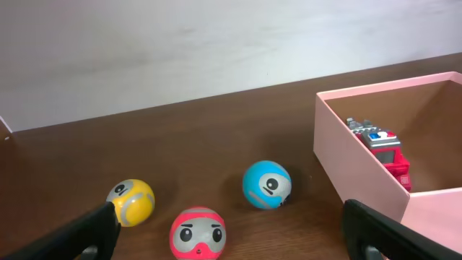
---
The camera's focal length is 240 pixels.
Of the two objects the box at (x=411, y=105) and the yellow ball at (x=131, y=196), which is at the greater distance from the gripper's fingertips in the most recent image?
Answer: the box
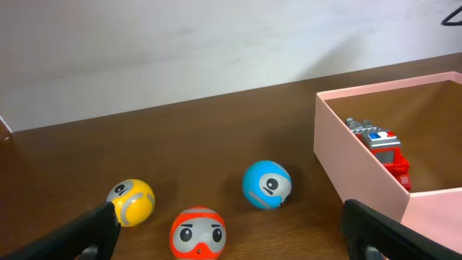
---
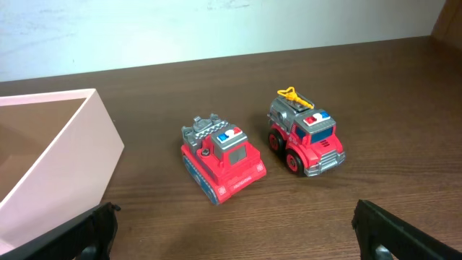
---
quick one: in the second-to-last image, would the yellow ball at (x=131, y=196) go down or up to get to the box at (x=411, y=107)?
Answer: up
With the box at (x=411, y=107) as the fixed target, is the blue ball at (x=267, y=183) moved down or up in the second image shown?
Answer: up
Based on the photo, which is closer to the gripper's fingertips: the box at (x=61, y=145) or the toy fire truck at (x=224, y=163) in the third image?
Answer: the toy fire truck
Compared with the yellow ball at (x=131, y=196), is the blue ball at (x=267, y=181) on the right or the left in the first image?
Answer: right
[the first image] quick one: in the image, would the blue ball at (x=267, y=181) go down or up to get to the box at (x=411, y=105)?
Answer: up
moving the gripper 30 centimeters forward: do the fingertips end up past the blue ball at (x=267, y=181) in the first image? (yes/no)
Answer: yes
